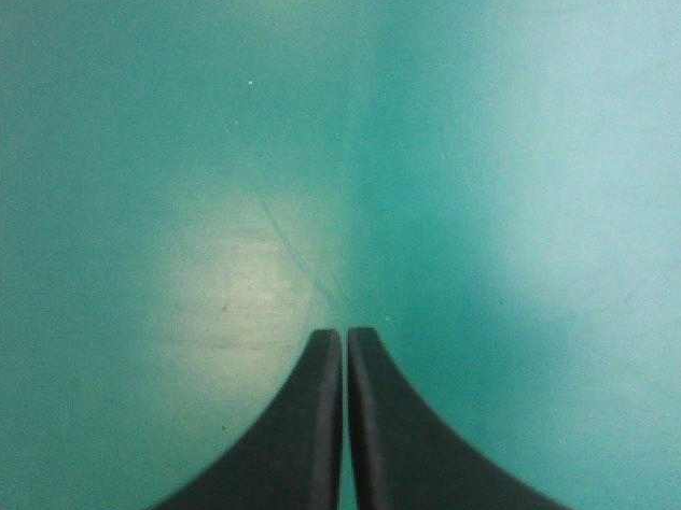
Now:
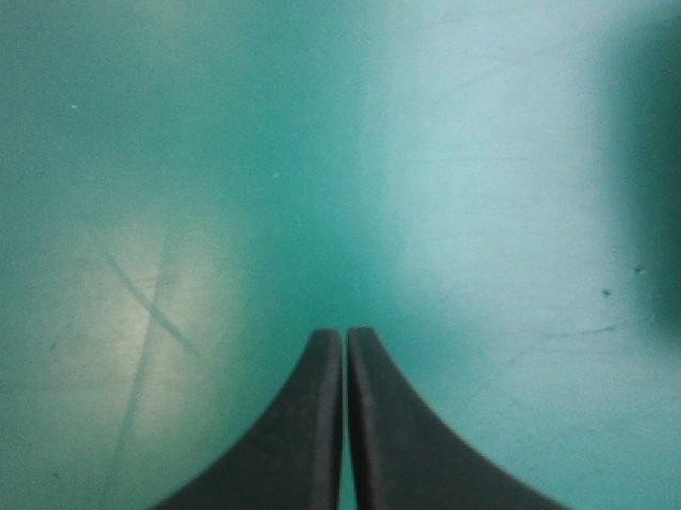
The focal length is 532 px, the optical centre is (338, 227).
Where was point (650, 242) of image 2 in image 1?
out of view
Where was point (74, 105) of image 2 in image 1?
[250, 81]
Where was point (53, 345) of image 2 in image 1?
[225, 307]
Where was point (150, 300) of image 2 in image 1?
[314, 270]
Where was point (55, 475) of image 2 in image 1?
[224, 426]
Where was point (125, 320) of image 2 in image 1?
[290, 287]
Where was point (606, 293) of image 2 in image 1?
out of view
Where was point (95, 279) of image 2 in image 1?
[264, 247]
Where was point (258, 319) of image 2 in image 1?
[418, 296]
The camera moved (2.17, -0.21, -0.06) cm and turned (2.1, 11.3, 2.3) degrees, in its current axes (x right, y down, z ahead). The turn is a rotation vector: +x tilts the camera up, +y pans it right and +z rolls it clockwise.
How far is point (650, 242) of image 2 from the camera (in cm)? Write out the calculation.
Same point in image 1: out of view, so can't triangulate
Depth: about 18.9 cm
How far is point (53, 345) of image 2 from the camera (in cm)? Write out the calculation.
Same point in image 1: (225, 307)
Lens distortion: small
Corrected for the turn = (225, 307) rotated by (-2.1, -11.3, -2.3) degrees = (112, 340)
Disparity in x = 112 - 53 = 59 px
Pixels from centre = 112 - 338 = -226 px
Depth = (focal length * move right - pixels from centre * move ahead) / disparity = (532 * 2.17 - (-226) * (-0.06)) / 59 = (1154.44 - 13.56) / 59 = 1140.88 / 59 = 19.3 cm
